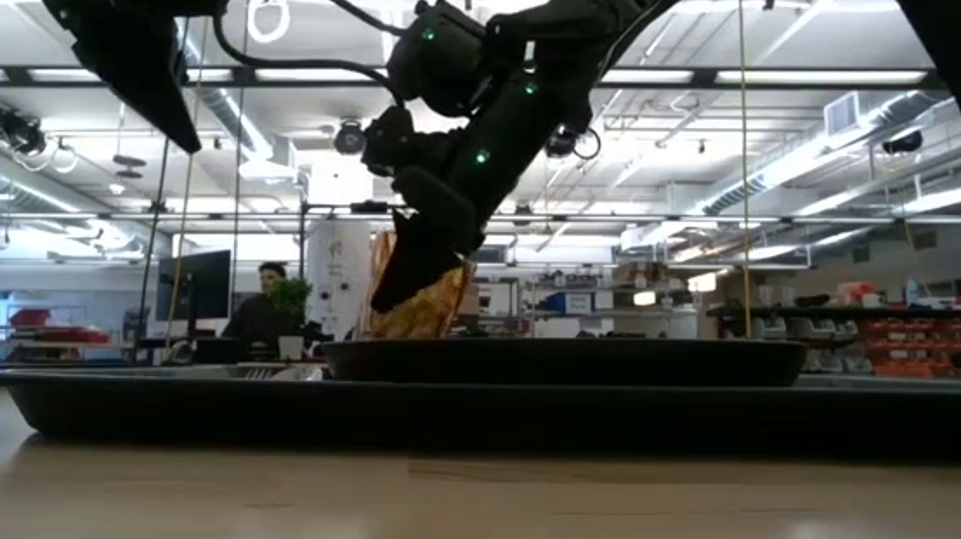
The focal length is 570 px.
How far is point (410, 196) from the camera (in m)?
0.34
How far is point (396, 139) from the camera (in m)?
0.40
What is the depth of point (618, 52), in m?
0.44
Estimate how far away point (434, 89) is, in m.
0.43
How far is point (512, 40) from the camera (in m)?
0.41
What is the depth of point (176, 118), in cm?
39.8
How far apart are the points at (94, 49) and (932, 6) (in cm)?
59.9
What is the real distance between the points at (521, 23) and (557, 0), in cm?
2.9
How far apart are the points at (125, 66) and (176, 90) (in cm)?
3.4
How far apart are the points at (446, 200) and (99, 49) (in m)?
0.28
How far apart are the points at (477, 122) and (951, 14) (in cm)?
33.4
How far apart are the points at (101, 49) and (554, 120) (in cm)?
33.3
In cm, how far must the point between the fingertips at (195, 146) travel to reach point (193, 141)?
0.6
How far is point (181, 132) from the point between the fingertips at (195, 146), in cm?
1.4
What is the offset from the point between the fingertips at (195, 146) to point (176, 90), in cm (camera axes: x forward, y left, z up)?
-1.8, 0.6, 3.4
